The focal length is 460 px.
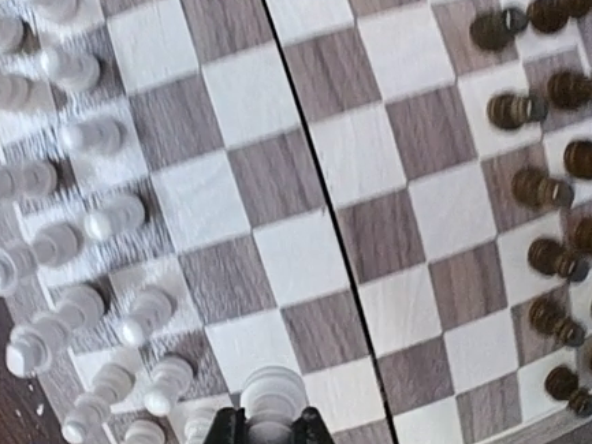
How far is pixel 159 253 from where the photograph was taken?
16.8 centimetres

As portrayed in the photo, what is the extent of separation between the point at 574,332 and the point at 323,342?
96 mm

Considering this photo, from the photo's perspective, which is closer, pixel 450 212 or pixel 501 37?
pixel 501 37

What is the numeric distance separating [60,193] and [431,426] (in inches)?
7.08

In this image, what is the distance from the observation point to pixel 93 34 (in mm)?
153

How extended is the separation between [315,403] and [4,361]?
160mm

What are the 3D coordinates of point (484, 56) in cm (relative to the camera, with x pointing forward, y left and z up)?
(15.7, -7.2, 6.0)

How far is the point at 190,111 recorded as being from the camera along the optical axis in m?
0.159

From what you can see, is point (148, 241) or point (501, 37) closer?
point (501, 37)

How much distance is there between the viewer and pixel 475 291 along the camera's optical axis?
17.2 centimetres

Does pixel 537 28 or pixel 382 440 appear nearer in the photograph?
pixel 537 28

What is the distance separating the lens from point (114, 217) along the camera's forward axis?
0.470 ft

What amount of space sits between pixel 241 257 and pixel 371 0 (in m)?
0.105

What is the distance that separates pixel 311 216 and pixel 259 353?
57 millimetres

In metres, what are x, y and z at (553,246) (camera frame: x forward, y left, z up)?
(0.160, -0.098, -0.011)

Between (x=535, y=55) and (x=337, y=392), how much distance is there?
0.504ft

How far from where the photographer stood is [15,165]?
0.139 m

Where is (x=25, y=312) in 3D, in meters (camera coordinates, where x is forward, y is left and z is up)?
(0.173, 0.114, -0.041)

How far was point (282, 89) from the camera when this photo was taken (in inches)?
6.21

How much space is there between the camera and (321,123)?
0.525 ft

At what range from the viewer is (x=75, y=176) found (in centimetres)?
16.2
